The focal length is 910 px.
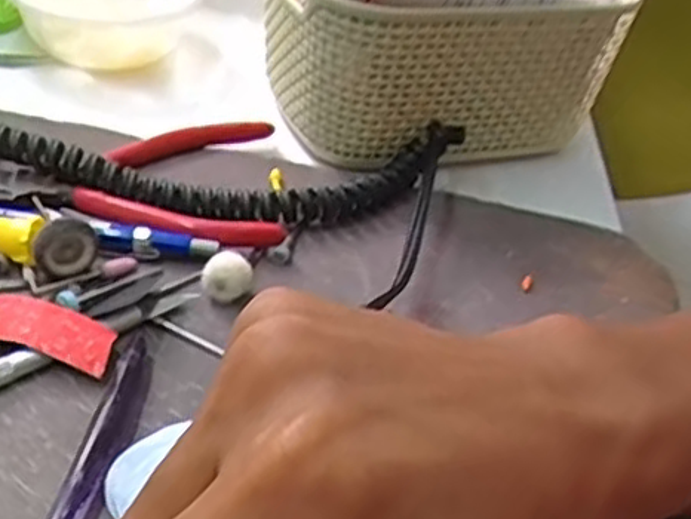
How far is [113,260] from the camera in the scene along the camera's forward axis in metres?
0.339

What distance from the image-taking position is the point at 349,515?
0.496ft

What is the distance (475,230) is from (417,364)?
0.742 ft

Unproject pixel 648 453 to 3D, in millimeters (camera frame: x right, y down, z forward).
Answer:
(69, 44, 213)

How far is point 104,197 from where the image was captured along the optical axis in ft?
1.191

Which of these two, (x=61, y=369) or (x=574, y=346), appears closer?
(x=574, y=346)

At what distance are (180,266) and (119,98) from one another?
0.485 feet

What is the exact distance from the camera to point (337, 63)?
0.389 metres

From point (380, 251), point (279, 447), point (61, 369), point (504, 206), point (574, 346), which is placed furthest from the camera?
point (504, 206)

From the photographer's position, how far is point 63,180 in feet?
1.206

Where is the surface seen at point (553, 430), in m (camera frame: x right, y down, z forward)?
(0.043, 0.036, 0.191)

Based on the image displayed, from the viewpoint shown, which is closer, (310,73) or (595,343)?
(595,343)

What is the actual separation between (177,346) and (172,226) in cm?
6.0

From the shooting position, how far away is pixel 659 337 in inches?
9.97

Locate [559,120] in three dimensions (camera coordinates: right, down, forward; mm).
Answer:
(105, -68, 453)

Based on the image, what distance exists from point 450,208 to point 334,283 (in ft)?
0.268

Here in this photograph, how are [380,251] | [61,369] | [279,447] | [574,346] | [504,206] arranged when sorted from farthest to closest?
[504,206], [380,251], [61,369], [574,346], [279,447]

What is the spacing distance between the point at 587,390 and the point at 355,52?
0.214m

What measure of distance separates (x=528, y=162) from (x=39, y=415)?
0.276m

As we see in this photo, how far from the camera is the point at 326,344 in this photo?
171 millimetres

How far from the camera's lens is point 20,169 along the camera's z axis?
0.374 meters

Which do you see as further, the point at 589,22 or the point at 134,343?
the point at 589,22

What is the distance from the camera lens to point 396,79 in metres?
0.394
